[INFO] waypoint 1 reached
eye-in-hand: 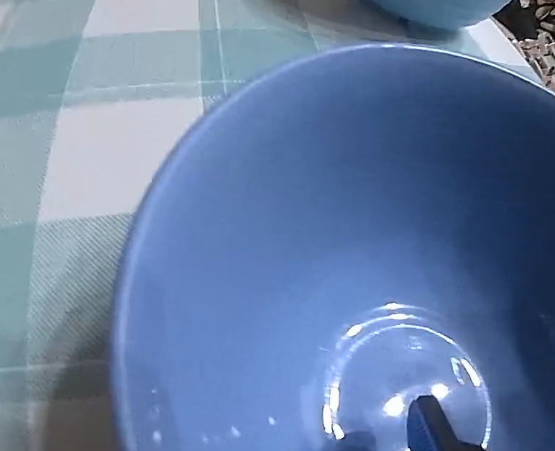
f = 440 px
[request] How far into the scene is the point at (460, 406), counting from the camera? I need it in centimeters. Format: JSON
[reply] {"estimate_cm": 13.6}
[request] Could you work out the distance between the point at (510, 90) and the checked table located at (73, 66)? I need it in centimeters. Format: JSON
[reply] {"estimate_cm": 22.8}
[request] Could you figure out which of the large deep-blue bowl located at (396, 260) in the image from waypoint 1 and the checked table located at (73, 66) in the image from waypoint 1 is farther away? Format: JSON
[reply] {"estimate": "checked table"}
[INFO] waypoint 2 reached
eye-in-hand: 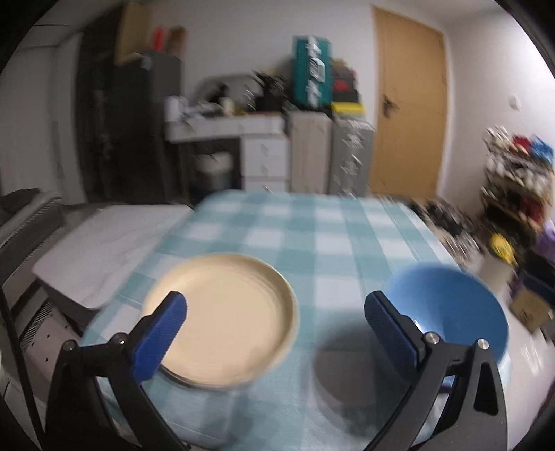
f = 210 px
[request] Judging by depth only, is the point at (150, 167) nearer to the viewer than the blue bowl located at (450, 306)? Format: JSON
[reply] {"estimate": false}
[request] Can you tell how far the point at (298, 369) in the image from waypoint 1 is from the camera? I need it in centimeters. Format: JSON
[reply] {"estimate_cm": 12.2}
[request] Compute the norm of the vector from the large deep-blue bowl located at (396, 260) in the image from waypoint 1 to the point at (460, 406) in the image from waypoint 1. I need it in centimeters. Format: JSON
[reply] {"estimate_cm": 5.7}
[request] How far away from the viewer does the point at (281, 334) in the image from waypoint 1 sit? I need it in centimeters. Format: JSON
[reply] {"estimate_cm": 11.8}
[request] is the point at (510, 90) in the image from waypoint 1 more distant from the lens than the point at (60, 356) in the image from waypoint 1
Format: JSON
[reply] {"estimate": false}
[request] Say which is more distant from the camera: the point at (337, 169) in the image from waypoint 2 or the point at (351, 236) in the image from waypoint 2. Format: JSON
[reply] {"estimate": "point at (337, 169) in the image from waypoint 2"}
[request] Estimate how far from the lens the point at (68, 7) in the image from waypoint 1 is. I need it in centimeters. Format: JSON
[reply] {"estimate_cm": 27.3}
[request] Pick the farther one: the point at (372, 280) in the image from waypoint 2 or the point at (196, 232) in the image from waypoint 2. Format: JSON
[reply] {"estimate": "point at (196, 232) in the image from waypoint 2"}
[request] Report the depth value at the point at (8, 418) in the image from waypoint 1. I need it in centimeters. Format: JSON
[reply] {"estimate_cm": 12.5}
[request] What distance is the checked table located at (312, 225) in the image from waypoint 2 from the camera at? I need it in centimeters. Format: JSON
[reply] {"estimate_cm": 52.0}
